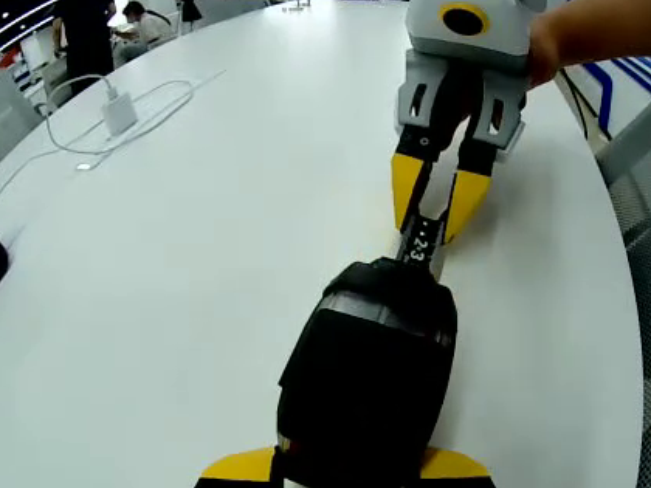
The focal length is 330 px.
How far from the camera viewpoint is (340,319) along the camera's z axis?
8.1 centimetres

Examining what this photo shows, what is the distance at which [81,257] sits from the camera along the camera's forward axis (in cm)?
23.5

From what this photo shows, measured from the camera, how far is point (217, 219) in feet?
0.799

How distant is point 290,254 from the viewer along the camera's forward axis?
214mm

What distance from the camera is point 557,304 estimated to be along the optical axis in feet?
0.575

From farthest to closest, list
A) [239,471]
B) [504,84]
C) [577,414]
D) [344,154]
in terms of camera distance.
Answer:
[344,154] > [504,84] > [577,414] > [239,471]

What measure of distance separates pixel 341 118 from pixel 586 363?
0.317 metres

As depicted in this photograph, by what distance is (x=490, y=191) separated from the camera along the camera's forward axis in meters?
0.250

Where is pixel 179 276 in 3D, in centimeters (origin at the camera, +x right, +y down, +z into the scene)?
(-10.1, 1.9, 21.0)

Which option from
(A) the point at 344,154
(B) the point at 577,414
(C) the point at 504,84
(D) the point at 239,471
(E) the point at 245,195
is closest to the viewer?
(D) the point at 239,471

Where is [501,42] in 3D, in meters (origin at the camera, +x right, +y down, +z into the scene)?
(0.095, -0.123, 0.144)

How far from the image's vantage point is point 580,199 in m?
0.247

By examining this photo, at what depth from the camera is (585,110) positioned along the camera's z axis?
2.224 m

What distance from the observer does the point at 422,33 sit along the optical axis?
16.6 centimetres

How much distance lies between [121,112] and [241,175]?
268mm

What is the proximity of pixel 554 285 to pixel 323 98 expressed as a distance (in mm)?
327

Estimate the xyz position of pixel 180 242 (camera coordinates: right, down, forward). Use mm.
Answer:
(-109, -4, 231)

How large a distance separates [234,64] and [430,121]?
0.489 metres

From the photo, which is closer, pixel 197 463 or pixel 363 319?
pixel 363 319

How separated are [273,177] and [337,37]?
1.768 ft

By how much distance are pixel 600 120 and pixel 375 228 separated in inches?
120.01

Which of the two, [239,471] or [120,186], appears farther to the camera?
[120,186]
